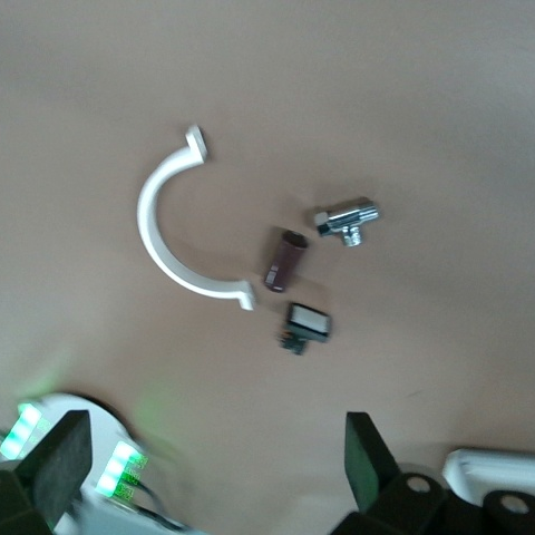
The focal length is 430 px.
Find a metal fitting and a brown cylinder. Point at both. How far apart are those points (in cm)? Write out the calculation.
Metal fitting: at (344, 220), depth ≈ 41.5 cm
Brown cylinder: at (292, 245), depth ≈ 43.1 cm
Gap across the image ≈ 5.4 cm
Depth gap = 43.1 - 41.5 = 1.6 cm
Total distance = √(gap across the image² + depth gap²) = √(5.4² + 1.6²) = 5.6 cm
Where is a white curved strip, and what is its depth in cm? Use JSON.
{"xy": [191, 156], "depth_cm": 40.6}
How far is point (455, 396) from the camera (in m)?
0.533
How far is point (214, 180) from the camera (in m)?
0.431
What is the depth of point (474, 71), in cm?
35.0
